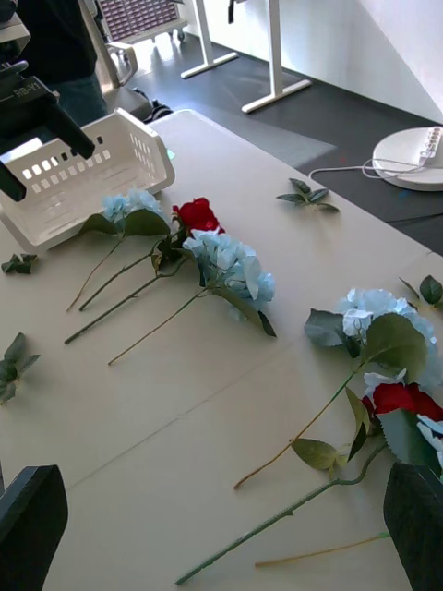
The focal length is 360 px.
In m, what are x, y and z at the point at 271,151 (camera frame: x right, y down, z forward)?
(0.347, -0.917, 2.287)

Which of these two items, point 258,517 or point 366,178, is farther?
point 366,178

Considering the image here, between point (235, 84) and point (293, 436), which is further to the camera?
point (235, 84)

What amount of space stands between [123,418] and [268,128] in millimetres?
2425

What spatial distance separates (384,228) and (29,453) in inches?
26.67

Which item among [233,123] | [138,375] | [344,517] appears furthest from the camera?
[233,123]

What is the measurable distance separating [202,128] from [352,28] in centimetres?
194.5

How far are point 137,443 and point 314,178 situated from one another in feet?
6.190

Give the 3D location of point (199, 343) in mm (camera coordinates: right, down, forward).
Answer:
(-27, 72, 566)

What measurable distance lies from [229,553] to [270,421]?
15.3 cm

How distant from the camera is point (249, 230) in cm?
71.3

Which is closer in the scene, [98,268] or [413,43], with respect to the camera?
[98,268]

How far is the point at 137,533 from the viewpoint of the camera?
1.363 ft

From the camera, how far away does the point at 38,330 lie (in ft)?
2.124

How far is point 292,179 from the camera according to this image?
0.785m

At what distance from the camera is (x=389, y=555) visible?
0.362m

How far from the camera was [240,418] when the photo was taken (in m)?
0.479

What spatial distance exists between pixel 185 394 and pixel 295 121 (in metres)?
2.438

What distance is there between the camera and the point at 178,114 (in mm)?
1112

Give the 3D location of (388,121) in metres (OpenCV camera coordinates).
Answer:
(1.071, -1.099, 2.250)

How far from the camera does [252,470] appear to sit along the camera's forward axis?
0.436 meters

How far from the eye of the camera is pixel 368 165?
6.608 feet

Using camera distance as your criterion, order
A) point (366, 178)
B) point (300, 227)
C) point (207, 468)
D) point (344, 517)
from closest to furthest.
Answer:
1. point (344, 517)
2. point (207, 468)
3. point (300, 227)
4. point (366, 178)
